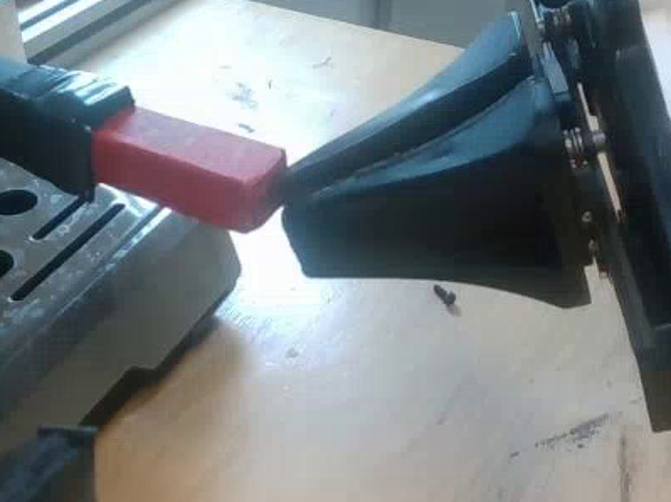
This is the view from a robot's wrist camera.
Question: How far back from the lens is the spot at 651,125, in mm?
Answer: 202 millimeters.

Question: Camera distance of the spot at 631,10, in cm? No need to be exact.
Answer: 21 centimeters.

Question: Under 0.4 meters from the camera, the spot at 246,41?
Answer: No.

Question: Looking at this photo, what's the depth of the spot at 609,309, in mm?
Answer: 452 millimeters.

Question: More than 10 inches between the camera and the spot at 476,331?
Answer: Yes.

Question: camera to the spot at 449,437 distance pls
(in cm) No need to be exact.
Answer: 39 centimeters.

